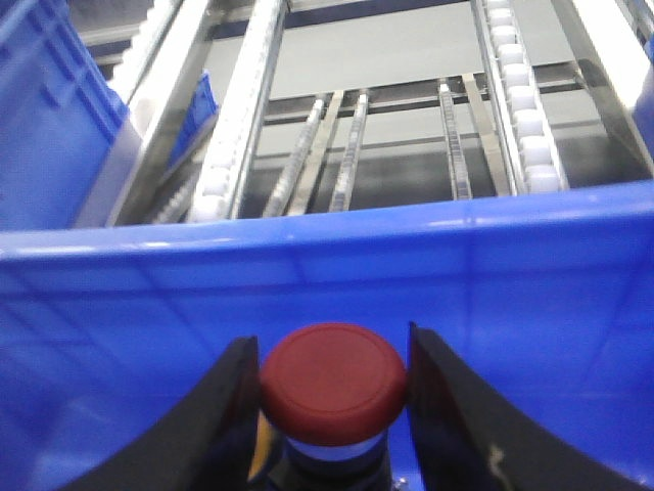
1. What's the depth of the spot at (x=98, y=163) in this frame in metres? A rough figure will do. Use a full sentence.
Along the camera's viewing axis, the spot at (x=98, y=163) is 0.50m out.
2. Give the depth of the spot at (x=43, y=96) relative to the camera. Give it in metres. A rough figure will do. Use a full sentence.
From where the picture was taken, the spot at (x=43, y=96) is about 0.42m away.
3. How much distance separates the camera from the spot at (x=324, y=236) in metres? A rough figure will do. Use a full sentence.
From the viewpoint of this photo, the spot at (x=324, y=236) is 0.18m away.
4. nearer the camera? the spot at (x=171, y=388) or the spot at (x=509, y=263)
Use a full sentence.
Measured from the camera, the closer of the spot at (x=171, y=388) and the spot at (x=509, y=263) is the spot at (x=509, y=263).
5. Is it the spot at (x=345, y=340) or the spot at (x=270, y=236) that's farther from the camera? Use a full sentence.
Seen from the camera, of the spot at (x=345, y=340) and the spot at (x=270, y=236) the further one is the spot at (x=270, y=236).
